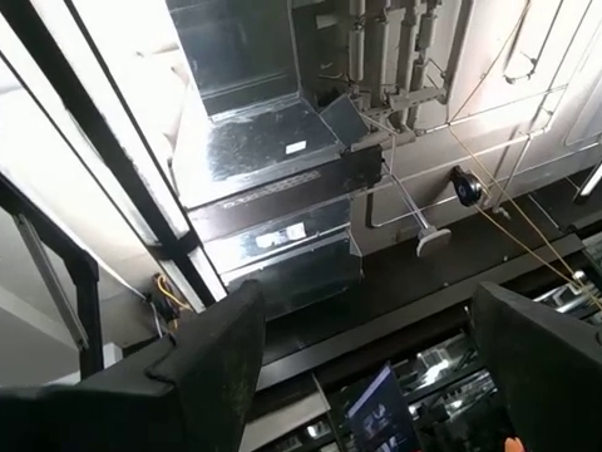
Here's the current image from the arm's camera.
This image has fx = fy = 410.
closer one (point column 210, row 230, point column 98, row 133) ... Point column 98, row 133.
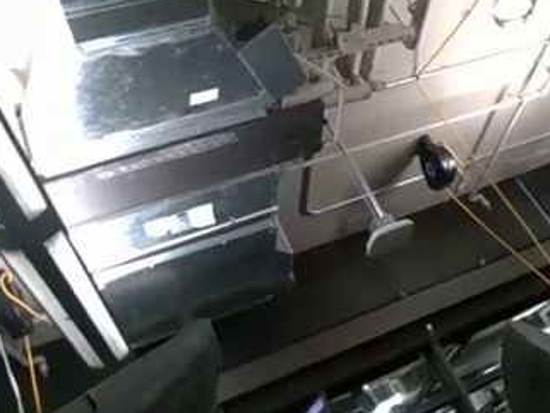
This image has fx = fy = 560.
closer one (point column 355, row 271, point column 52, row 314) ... Point column 52, row 314.
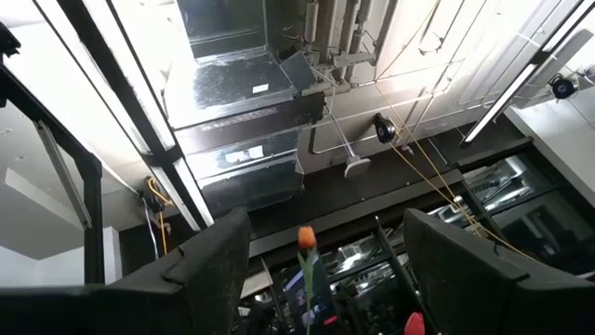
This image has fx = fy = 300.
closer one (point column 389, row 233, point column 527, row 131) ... Point column 389, row 233.
